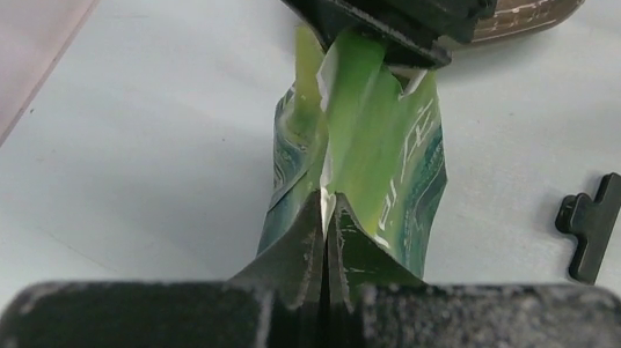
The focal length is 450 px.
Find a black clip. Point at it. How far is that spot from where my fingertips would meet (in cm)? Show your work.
Where the fingertips would meet: at (325, 194), depth ≈ 14.9 cm
Black clip: at (587, 219), depth ≈ 38.2 cm
Ahead = object depth - fingertip depth = 38.2 - 14.9 = 23.3 cm
Right of the fingertips ≈ 22.1 cm
Down from the fingertips ≈ 4.9 cm
Distance = sqrt(ahead^2 + right^2 + down^2) = sqrt(23.3^2 + 22.1^2 + 4.9^2) = 32.5 cm
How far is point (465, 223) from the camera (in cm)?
40.8
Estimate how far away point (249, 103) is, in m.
0.477
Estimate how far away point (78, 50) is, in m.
0.527
